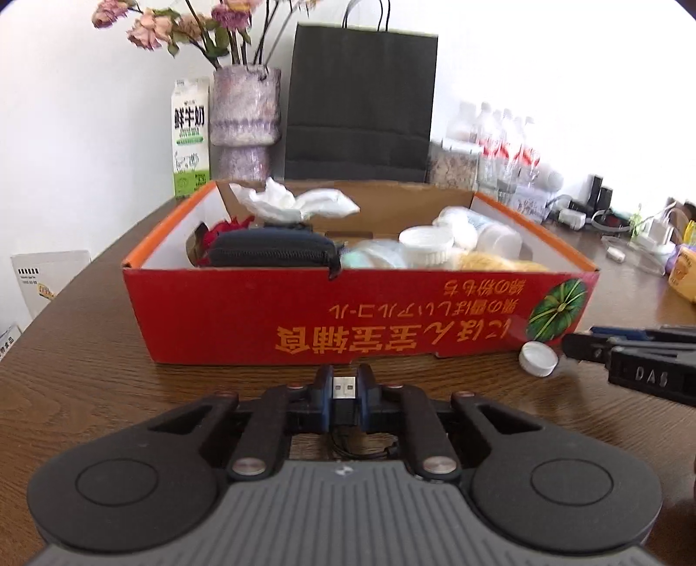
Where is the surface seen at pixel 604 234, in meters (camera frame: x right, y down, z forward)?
(0.625, -0.137, 0.591)

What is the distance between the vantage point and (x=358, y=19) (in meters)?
0.472

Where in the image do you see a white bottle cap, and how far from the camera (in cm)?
(538, 358), 20.2 cm

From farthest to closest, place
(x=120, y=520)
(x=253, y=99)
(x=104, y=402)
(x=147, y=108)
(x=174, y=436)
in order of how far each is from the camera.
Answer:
1. (x=147, y=108)
2. (x=253, y=99)
3. (x=104, y=402)
4. (x=174, y=436)
5. (x=120, y=520)

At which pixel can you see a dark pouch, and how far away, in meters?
(274, 250), 0.160 meters

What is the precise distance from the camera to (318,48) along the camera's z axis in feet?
1.450

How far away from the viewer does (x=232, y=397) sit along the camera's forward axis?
87 mm

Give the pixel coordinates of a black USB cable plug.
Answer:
(345, 394)

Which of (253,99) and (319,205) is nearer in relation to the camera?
(319,205)

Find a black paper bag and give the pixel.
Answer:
(361, 105)

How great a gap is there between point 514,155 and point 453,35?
0.984ft

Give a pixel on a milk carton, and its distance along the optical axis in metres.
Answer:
(190, 139), 0.503 metres

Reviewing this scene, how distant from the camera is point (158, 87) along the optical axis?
50.9cm

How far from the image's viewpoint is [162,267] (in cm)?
18.8

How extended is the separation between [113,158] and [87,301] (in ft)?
1.798

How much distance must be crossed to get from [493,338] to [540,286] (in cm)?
4.9

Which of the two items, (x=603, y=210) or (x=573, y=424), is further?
(x=603, y=210)

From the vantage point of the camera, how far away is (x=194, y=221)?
0.257 m

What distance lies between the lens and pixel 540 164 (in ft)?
2.040

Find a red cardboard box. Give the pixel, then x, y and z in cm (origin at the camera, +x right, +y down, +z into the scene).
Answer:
[270,314], at (-4.0, 1.2, 16.9)

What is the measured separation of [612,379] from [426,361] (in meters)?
0.122

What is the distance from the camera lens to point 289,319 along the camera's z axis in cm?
17.3

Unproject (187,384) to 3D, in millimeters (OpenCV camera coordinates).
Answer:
(-97, 57, 177)
